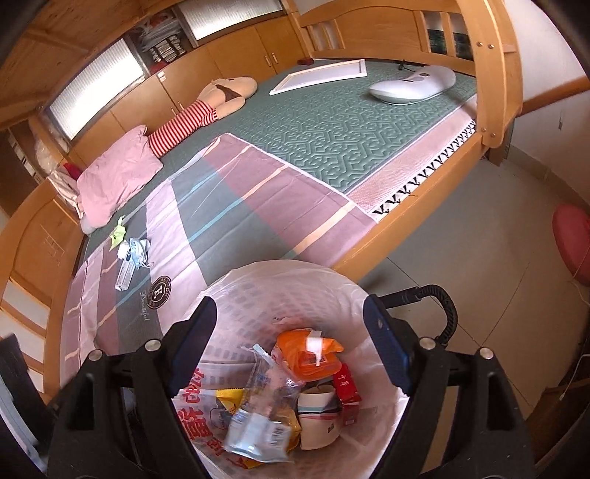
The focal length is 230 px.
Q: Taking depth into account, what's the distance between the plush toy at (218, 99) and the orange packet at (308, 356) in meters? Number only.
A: 1.249
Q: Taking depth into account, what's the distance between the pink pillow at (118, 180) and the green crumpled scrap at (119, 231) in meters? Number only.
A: 0.399
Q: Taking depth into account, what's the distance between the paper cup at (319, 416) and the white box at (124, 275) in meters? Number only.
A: 0.556
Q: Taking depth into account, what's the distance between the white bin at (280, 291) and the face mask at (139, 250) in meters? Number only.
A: 0.443
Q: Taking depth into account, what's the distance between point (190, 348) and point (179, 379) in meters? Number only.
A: 0.016
